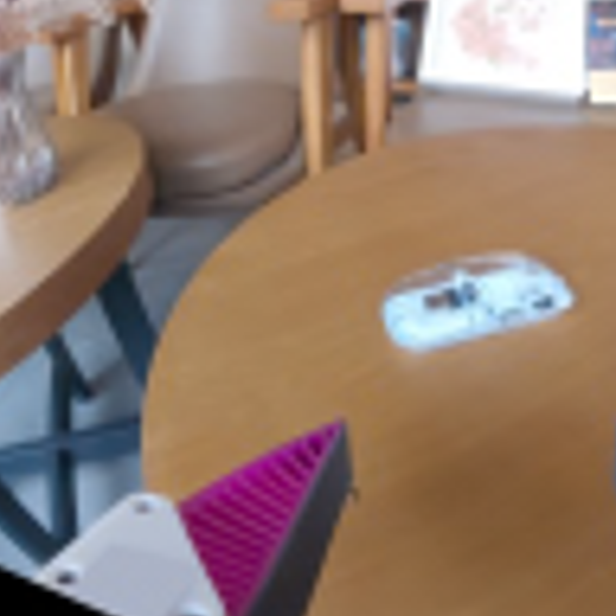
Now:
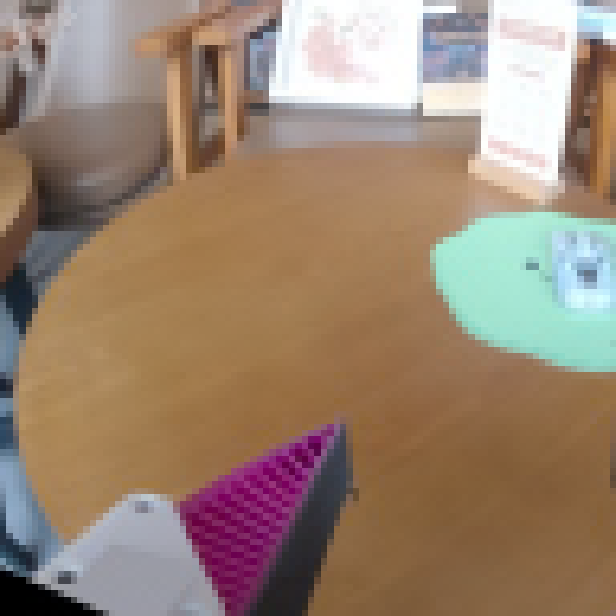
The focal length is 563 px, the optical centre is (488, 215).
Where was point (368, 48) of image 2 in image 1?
[527, 29]
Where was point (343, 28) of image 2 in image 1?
[498, 7]
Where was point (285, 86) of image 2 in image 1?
[434, 67]
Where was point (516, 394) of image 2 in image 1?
out of view
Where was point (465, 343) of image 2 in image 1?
out of view
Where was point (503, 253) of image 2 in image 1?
out of view
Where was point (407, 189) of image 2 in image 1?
out of view
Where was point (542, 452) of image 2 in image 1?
out of view
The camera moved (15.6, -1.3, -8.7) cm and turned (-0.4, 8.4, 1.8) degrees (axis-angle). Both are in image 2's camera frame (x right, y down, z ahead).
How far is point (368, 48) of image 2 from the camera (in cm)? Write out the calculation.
In image 1: (527, 29)
Lens distortion: too large to triangulate
Depth ~ 107.9 cm
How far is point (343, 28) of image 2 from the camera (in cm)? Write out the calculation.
In image 1: (498, 7)
Lens distortion: too large to triangulate
Depth ~ 107.4 cm
